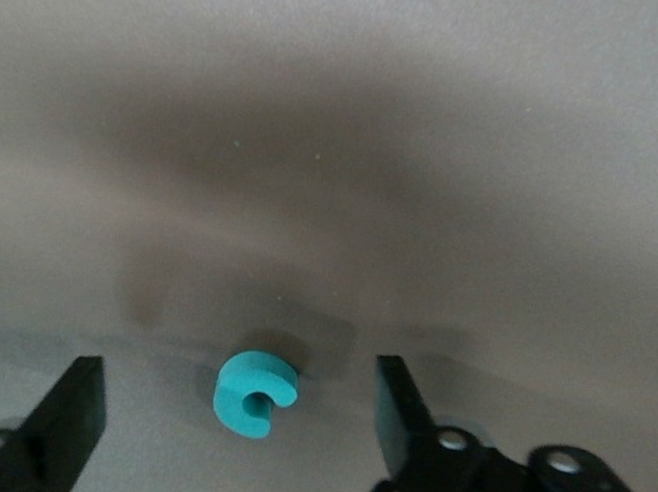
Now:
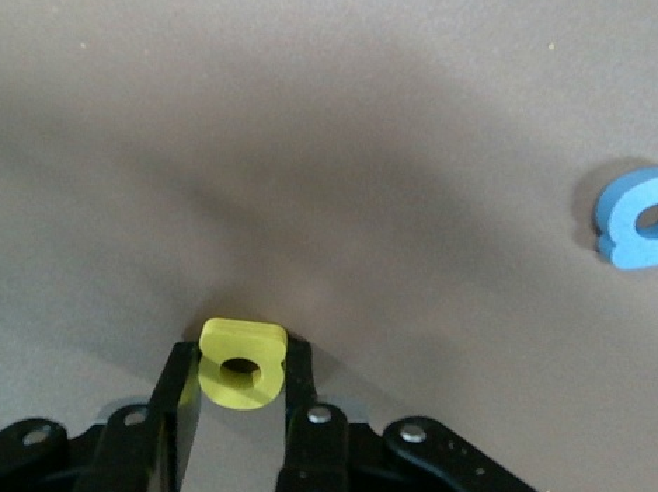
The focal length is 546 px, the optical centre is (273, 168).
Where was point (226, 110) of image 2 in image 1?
[409, 323]
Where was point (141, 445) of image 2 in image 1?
on the gripper
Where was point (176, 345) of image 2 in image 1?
on the gripper
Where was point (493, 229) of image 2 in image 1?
[656, 372]
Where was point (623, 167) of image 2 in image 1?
out of view
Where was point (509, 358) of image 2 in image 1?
out of view
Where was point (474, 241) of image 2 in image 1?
[641, 385]
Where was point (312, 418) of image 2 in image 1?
on the gripper
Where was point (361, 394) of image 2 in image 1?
out of view
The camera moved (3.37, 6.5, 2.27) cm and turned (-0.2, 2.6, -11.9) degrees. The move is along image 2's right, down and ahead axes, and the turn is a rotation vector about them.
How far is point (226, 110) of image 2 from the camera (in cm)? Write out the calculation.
Match in image 1: (409, 323)
Lens distortion: small
Without the rotation = (409, 323) rotated by (0.2, -2.6, 11.9) degrees = (349, 342)
Disparity in y = 342 - 110 = 232 px
Pixels from centre = 342 - 168 = 174 px
Depth = (focal length * move down - pixels from centre * move ahead) / disparity = (546 * 6.5 - 174 * 2.27) / 232 = (3549 - 394.98) / 232 = 3154.02 / 232 = 13.6 cm
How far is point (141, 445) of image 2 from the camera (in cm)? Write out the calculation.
Match in image 1: it moves with the camera, so can't triangulate
Depth ~ 10.6 cm
